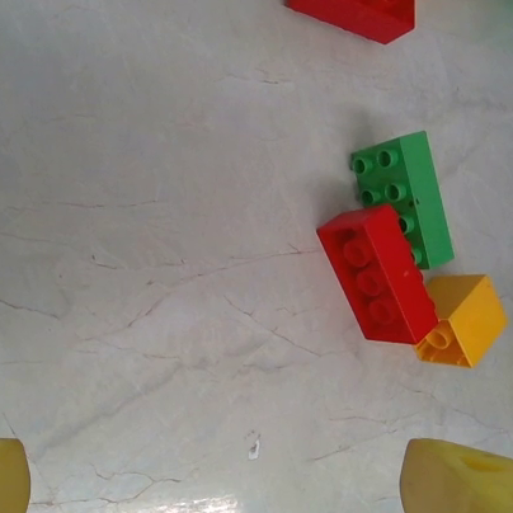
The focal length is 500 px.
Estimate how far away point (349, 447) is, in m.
0.25
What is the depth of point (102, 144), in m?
0.19
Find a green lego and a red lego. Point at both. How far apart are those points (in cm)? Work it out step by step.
Green lego: at (406, 194), depth ≈ 23.1 cm
Red lego: at (377, 273), depth ≈ 22.5 cm
Difference across the image ≈ 4.0 cm
Depth difference = 23.1 - 22.5 = 0.6 cm
Distance = sqrt(difference across the image^2 + depth difference^2) = sqrt(4.0^2 + 0.6^2) = 4.0 cm
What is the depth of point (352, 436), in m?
0.25
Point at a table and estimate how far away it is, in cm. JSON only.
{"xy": [66, 226], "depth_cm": 18.5}
